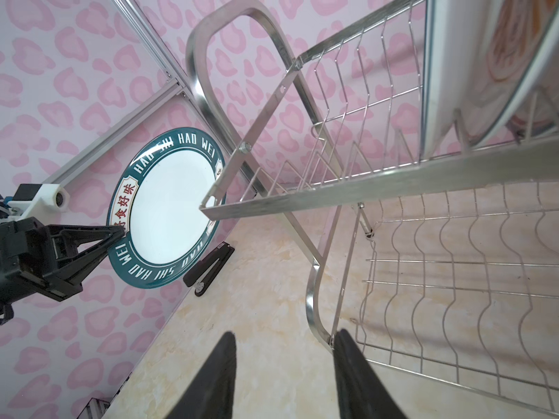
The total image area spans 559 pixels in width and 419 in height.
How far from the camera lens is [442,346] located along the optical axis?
0.305 m

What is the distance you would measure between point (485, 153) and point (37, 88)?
0.758 meters

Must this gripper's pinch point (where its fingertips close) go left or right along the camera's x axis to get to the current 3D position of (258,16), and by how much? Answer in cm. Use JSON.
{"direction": "left", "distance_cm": 2.2}

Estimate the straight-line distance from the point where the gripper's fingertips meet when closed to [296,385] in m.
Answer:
0.346

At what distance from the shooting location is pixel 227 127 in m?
0.196

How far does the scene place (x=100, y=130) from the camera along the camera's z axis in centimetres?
58.3

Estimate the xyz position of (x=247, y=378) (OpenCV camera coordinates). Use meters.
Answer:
(-0.056, 0.282, 0.416)

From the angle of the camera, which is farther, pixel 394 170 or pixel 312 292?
pixel 312 292

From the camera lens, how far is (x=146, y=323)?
0.679 m

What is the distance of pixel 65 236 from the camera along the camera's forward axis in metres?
0.299

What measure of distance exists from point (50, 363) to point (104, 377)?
0.426 ft

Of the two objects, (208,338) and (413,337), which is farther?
(208,338)

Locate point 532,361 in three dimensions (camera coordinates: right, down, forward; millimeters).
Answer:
(282, 158, 254)

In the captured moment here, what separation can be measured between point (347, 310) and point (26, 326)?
68.0 cm

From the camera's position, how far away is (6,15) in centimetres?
47.4

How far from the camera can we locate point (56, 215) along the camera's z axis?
33.4cm

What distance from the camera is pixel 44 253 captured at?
0.906ft

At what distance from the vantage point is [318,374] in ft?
1.184

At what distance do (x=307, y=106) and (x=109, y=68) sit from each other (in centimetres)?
56.7

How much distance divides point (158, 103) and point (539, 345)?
2.738 ft

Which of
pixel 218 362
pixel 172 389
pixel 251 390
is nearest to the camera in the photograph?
pixel 218 362

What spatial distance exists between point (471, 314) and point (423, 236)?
13.6 cm

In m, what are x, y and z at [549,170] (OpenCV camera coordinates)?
(0.076, -0.010, 0.065)

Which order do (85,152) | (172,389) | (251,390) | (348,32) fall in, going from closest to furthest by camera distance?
(348,32) < (251,390) < (172,389) < (85,152)

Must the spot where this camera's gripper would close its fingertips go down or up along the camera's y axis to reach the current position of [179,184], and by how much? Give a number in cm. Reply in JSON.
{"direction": "up", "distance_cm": 8.4}

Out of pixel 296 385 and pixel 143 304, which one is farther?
pixel 143 304

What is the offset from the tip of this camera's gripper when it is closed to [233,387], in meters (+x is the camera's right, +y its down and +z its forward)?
(-0.018, 0.013, -0.004)
